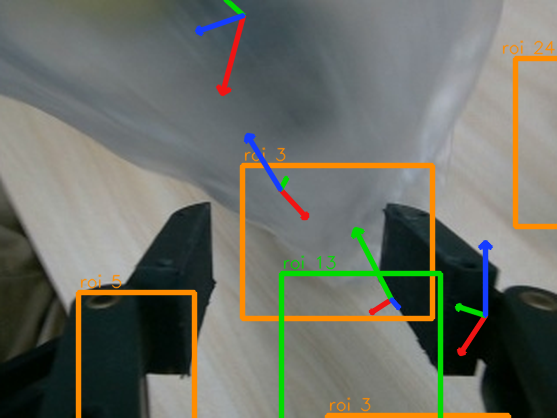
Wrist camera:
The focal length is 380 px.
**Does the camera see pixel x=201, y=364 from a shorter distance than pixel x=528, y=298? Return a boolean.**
false

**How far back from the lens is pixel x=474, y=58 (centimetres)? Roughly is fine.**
around 20 cm

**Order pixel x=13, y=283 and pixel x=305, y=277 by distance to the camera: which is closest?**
pixel x=305, y=277

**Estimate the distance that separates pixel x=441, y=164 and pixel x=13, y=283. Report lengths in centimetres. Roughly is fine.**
around 26 cm

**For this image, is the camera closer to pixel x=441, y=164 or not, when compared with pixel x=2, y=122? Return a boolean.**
true

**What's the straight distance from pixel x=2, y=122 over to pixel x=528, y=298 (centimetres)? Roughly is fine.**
around 26 cm

